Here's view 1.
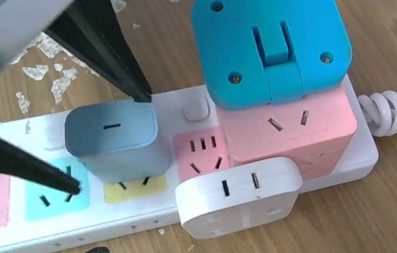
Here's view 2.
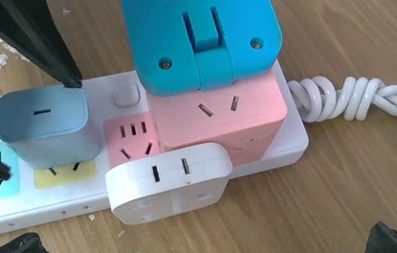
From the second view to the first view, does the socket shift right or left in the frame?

right

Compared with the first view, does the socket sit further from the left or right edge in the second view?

right

